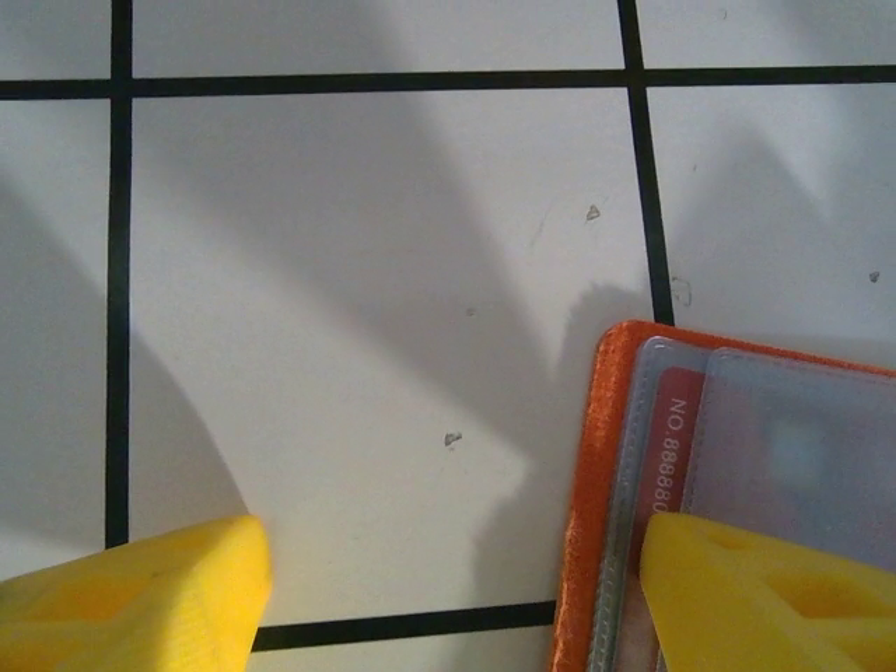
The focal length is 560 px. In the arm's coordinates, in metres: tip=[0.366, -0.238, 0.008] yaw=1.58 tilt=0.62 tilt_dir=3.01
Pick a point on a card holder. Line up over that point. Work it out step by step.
Card holder: at (585, 504)
Spot straight below the gripper: (451, 537)
Offset right in the image ~ 0.024 m
Offset up in the image ~ 0.006 m
Image right, in the arm's axes = (cos(yaw), sin(yaw)) = (cos(1.58), sin(1.58)) = (-0.009, 1.000)
Image up, in the arm's axes = (-sin(yaw), cos(yaw)) = (-1.000, -0.009)
Move = offset right * image right + offset up * image up = 0.024 * (-0.009, 1.000) + 0.006 * (-1.000, -0.009) = (-0.006, 0.024) m
New position = tip + move = (0.366, -0.238) + (-0.006, 0.024) = (0.360, -0.214) m
Distance to move = sqrt((-0.006)**2 + 0.024**2) = 0.025 m
Lined up before moving (within 0.02 m)? 0.025 >= 0.02, so no
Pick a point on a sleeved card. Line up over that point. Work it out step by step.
Sleeved card: at (669, 434)
Spot straight below the gripper: (451, 537)
Offset right in the image ~ 0.039 m
Offset up in the image ~ 0.019 m
Image right, in the arm's axes = (cos(yaw), sin(yaw)) = (cos(1.58), sin(1.58)) = (-0.009, 1.000)
Image up, in the arm's axes = (-sin(yaw), cos(yaw)) = (-1.000, -0.009)
Move = offset right * image right + offset up * image up = 0.039 * (-0.009, 1.000) + 0.019 * (-1.000, -0.009) = (-0.019, 0.039) m
New position = tip + move = (0.366, -0.238) + (-0.019, 0.039) = (0.347, -0.199) m
Distance to move = sqrt((-0.019)**2 + 0.039**2) = 0.043 m
Lined up before moving (within 0.02 m)? 0.043 >= 0.02, so no
